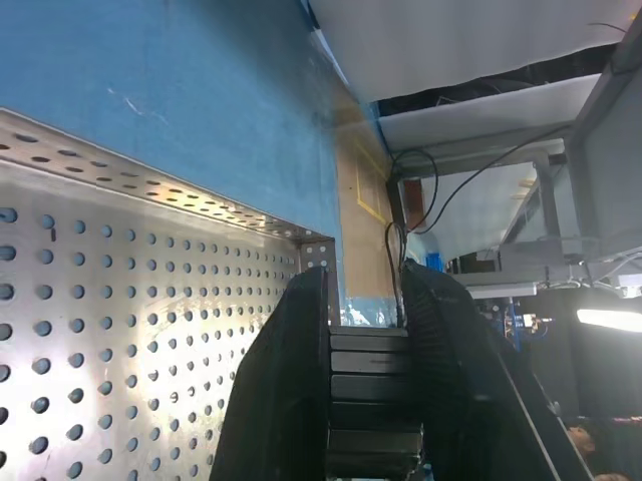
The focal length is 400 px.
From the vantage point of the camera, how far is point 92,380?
0.171 metres

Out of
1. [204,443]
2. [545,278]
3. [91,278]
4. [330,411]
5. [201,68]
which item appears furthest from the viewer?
[545,278]

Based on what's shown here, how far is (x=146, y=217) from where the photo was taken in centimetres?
21.2

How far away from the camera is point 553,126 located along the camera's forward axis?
0.899 metres

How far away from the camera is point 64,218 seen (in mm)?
167

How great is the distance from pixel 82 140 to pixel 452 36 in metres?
0.561

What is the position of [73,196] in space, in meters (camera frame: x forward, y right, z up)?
(0.172, -0.109, 0.020)

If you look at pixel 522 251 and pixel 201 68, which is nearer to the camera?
pixel 201 68

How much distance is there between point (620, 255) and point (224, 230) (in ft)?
2.440

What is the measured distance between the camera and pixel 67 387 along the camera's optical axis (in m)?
0.160

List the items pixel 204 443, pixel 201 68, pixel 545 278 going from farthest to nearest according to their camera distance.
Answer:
pixel 545 278, pixel 201 68, pixel 204 443

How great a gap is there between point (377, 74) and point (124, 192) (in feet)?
1.785

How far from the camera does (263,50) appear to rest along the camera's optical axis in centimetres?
38.0

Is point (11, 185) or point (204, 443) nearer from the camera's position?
point (11, 185)

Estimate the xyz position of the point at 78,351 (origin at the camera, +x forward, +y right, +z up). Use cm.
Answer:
(16.6, -10.3, -4.7)

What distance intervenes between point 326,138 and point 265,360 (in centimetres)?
49.5

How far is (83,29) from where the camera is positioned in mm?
189

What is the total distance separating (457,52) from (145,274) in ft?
1.898

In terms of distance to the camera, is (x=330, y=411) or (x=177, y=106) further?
(x=177, y=106)

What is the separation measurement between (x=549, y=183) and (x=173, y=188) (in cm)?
104.0

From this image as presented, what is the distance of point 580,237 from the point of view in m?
0.809

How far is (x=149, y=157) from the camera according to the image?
22.2 cm

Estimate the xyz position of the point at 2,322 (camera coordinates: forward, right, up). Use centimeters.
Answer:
(14.0, -11.5, -2.9)
